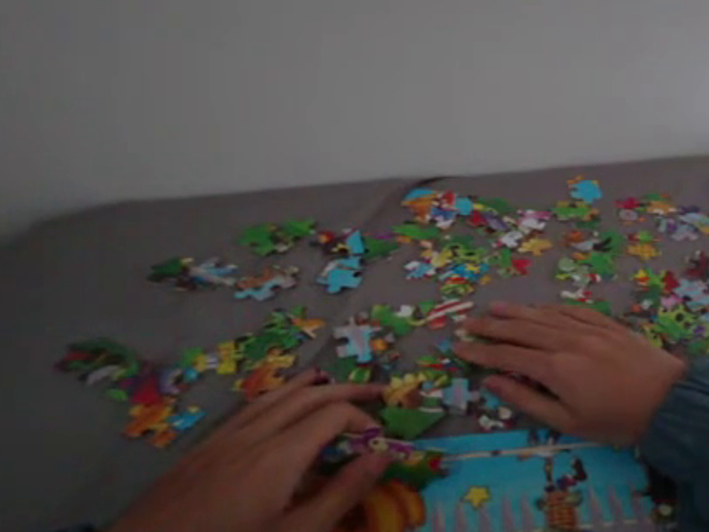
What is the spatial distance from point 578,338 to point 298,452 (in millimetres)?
155

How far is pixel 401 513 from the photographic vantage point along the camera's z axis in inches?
11.73

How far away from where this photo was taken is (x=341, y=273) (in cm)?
41.7

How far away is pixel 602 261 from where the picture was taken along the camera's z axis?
1.291 feet

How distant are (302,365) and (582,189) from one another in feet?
0.940

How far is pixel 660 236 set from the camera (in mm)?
404

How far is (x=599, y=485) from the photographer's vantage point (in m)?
0.287

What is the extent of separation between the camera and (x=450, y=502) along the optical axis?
296mm

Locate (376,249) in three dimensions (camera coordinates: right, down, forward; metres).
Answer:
(0.018, -0.016, 0.430)

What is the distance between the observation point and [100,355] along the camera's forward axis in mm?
392

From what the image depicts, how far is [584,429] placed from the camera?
0.279 metres

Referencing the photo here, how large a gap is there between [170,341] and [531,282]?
22.6 centimetres

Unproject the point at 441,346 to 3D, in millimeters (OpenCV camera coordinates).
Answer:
(55, 69, 365)

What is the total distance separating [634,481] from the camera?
0.283 meters

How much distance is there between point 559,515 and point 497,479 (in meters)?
0.039

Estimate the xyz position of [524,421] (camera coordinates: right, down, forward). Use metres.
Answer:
(0.096, 0.120, 0.319)
